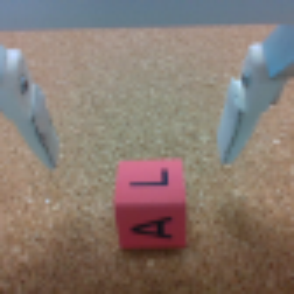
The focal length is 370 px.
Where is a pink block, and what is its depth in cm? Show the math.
Location: (148, 201)
Endpoints: (150, 162), (150, 246)
Apparent size = 246 - 162 = 84 px
True size: about 4.4 cm
Distance = focal length * true size / apparent size = 370 * 4.4 / 84 = 19.4 cm
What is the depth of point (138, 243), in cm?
19.3
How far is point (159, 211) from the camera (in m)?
0.179
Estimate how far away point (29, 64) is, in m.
0.375
